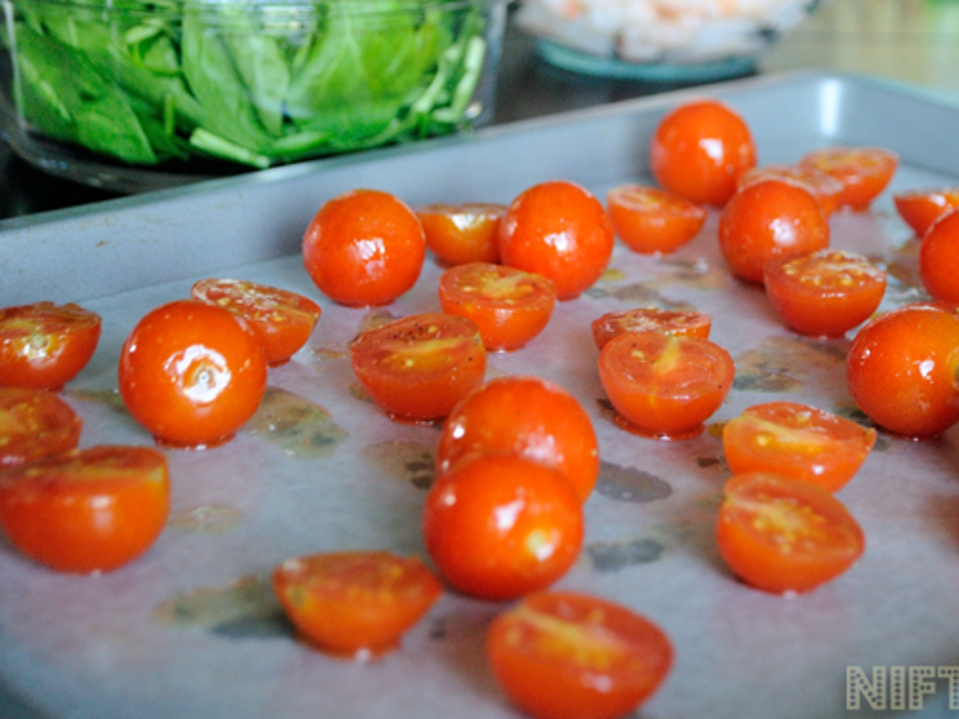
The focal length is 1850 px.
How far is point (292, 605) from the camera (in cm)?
28.1
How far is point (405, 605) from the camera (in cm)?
28.1
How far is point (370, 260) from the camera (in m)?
0.39
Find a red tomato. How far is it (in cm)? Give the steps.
Pixel: (355, 599)
Endpoints: (277, 597), (437, 599)
Size in pixels = √((437 - 277)² + (599 - 597)²) = 160 px
Real size ≈ 2.4 cm
Distance = focal length · real size / size in pixels = 1850 · 2.4 / 160 = 27.8 cm
